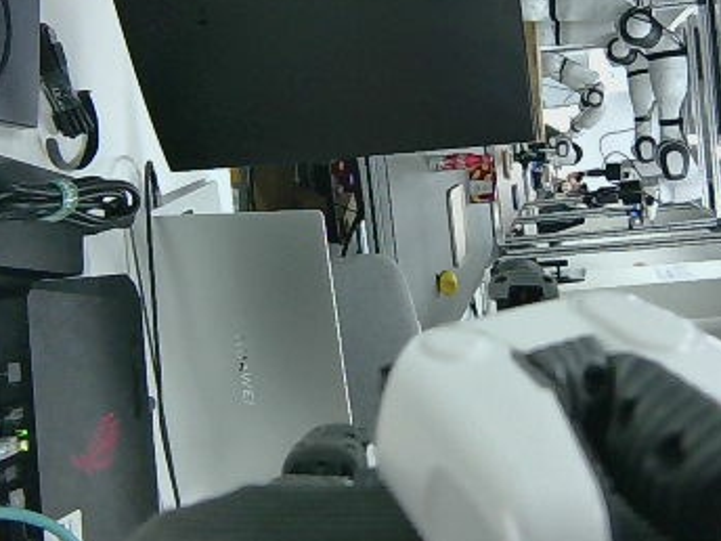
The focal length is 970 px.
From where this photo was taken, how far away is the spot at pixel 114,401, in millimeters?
827 mm.
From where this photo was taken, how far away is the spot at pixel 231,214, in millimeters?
975 mm.
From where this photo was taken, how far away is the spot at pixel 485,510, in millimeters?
84 mm.
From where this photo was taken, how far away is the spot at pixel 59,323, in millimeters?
760 mm.
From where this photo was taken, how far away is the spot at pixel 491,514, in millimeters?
83 mm.
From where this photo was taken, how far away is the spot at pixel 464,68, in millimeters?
722 mm.
